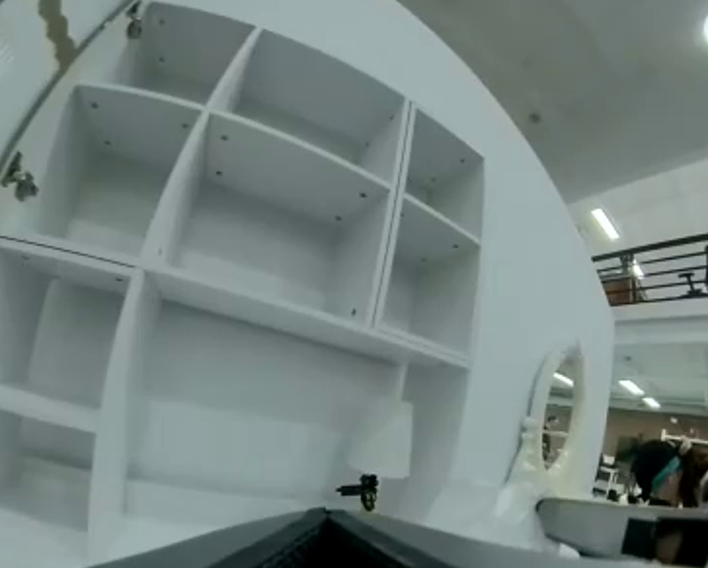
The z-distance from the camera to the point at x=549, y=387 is 46.8 in.
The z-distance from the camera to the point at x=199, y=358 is 24.5 in.
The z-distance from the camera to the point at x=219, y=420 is 23.8 in.
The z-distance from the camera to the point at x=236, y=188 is 29.1 in.
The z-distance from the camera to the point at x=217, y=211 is 28.2 in.
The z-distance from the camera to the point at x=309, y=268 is 31.3 in.
